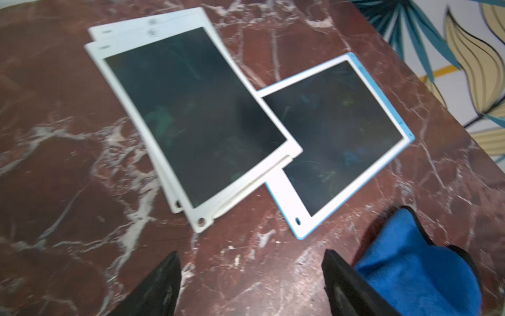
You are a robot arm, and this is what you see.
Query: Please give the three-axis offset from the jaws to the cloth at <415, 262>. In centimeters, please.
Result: right: 20.0 cm, down: 11.7 cm, forward: 7.6 cm
